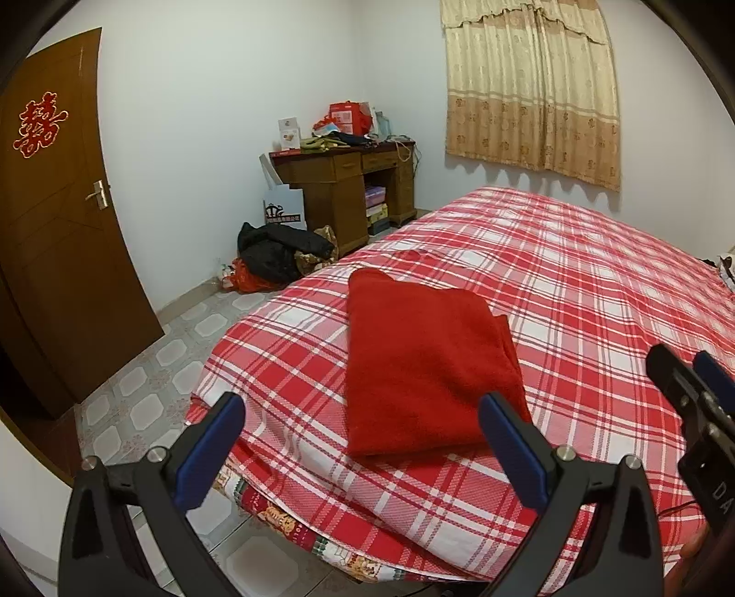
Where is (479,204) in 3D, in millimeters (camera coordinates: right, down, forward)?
(457, -413, 943)

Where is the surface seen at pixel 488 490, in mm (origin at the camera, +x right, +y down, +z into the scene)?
(120, 165, 203)

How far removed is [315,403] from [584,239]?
0.926 m

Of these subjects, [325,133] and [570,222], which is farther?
[325,133]

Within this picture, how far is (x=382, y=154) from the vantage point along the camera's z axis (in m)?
1.900

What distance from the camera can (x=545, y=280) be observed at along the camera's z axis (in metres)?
0.482

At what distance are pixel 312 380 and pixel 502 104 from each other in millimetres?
2404

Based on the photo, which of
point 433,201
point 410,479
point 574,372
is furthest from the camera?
point 433,201

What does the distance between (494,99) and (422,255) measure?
6.790ft

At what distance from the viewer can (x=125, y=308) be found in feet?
3.711

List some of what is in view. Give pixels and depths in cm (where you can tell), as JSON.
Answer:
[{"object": "wooden desk", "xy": [349, 193], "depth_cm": 176.3}, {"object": "brown door", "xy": [60, 230]}, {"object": "red plaid bed sheet", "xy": [574, 285], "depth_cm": 46.2}, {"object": "tiled floor", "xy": [152, 381], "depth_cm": 110.1}, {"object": "curtain", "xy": [533, 87]}, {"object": "red garment", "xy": [425, 363], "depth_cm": 26.7}]

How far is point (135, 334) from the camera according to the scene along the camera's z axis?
1.214 meters

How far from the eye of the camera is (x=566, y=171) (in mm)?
1507

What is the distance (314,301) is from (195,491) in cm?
39.0

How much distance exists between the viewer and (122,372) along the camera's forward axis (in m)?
1.132

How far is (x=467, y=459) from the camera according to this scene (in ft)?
0.755

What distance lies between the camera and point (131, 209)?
44.60 inches

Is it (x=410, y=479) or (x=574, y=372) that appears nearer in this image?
(x=410, y=479)
